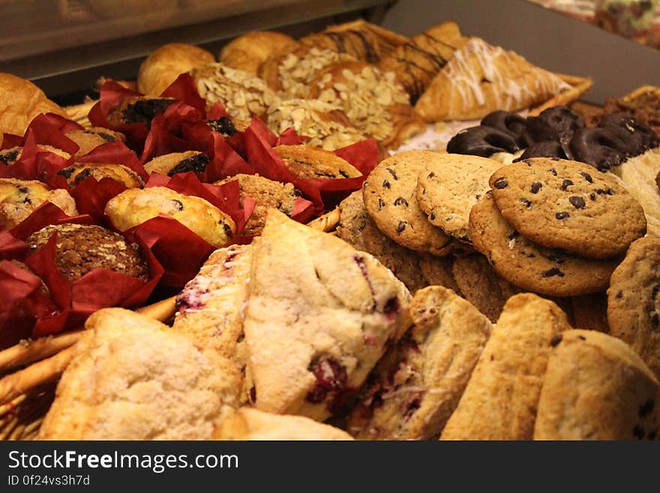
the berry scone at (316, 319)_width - 96 millimetres
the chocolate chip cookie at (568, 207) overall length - 96 millimetres
